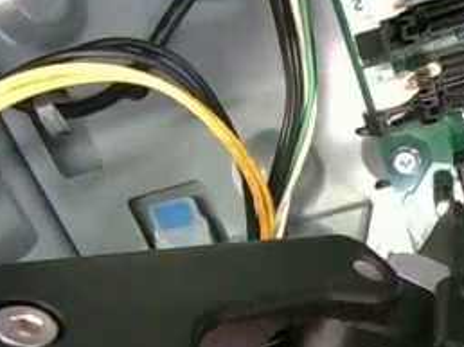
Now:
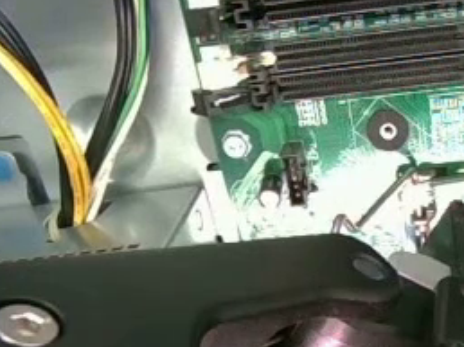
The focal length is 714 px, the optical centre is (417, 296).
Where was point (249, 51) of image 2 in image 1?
[413, 65]
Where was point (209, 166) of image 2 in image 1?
[377, 184]
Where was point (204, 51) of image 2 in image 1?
[367, 72]
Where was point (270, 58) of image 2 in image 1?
[435, 69]
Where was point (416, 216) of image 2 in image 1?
out of view
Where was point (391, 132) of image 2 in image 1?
out of view
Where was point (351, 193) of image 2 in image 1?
out of view
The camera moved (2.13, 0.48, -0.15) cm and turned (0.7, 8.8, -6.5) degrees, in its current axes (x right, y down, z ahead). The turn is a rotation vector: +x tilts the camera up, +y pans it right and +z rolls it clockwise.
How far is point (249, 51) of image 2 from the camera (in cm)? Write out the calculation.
In image 1: (413, 65)
Lens distortion: small
Without the rotation = (413, 65) rotated by (-0.7, -8.8, 6.5) degrees = (329, 67)
Shift in x = 329 - 249 = 80 px
Pixels from centre = 329 - 417 = -88 px
Depth = (focal length * move right - pixels from centre * move ahead) / shift = (714 * 2.13 - (-88) * (-0.15)) / 80 = (1520.82 - 13.2) / 80 = 1507.62 / 80 = 18.8 cm
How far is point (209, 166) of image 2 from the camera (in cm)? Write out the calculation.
In image 1: (377, 184)
Lens distortion: small
Without the rotation = (377, 184) rotated by (-0.7, -8.8, 6.5) degrees = (278, 181)
Shift in x = 278 - 209 = 69 px
Pixels from centre = 278 - 417 = -139 px
Depth = (focal length * move right - pixels from centre * move ahead) / shift = (714 * 2.13 - (-139) * (-0.15)) / 69 = (1520.82 - 20.85) / 69 = 1499.97 / 69 = 21.7 cm
